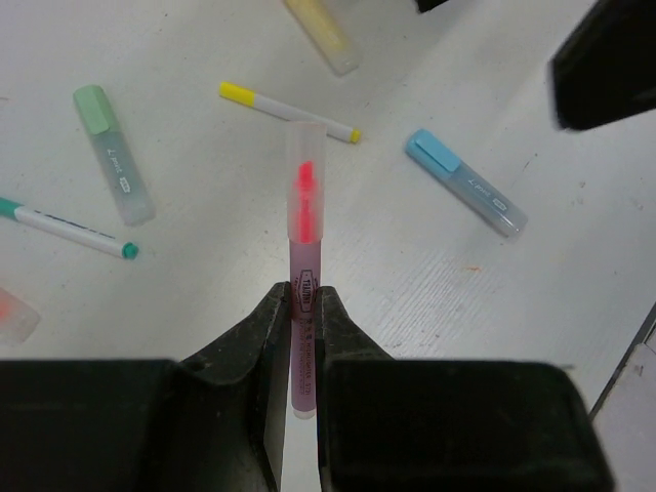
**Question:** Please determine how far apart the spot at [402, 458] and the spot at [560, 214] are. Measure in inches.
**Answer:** My estimate is 14.9 in.

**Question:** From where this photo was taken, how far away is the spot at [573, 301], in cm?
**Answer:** It's roughly 33.4 cm from the lens.

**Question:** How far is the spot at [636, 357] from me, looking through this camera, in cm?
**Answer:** Depth: 32.9 cm.

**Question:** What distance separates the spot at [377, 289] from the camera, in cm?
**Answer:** Looks like 32.2 cm.

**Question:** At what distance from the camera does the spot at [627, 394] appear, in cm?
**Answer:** Roughly 32.3 cm.

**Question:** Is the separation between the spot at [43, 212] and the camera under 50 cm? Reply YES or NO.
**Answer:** YES

